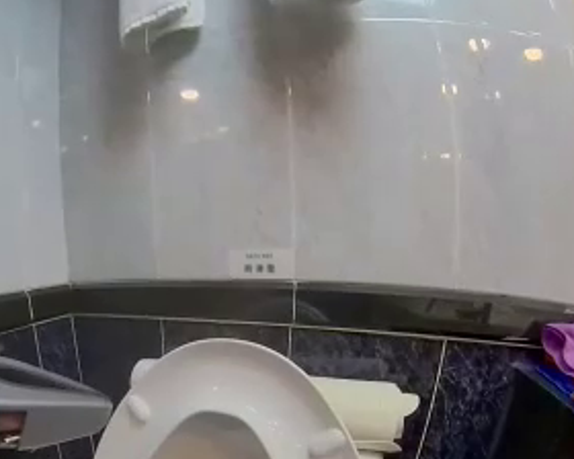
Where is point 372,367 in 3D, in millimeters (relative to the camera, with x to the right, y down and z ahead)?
(139, 198, 455)

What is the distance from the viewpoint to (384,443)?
1.153 feet

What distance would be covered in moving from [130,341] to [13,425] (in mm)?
460

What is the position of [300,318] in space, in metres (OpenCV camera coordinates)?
(0.024, 0.132, 0.473)

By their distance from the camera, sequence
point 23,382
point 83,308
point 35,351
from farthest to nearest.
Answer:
point 83,308 > point 35,351 > point 23,382

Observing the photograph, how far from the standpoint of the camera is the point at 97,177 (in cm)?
54.1

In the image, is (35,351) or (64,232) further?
(64,232)

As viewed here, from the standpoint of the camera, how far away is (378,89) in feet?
1.599

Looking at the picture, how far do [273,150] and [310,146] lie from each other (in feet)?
0.176

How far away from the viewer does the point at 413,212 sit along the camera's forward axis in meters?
0.469

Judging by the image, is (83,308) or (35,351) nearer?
(35,351)

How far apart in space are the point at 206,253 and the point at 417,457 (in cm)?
49.0

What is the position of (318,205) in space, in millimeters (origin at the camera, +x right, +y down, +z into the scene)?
(46, -34, 486)

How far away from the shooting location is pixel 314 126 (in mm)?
494

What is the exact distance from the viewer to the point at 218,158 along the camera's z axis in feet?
1.675

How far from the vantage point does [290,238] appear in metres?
0.487

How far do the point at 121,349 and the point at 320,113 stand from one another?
0.537 m

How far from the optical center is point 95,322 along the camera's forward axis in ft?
1.719

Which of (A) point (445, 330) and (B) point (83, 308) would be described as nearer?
(A) point (445, 330)

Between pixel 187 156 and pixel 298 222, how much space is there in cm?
20.9

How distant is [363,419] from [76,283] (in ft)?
1.905

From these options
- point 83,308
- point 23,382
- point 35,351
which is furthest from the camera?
point 83,308

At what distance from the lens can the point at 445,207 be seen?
0.463 metres
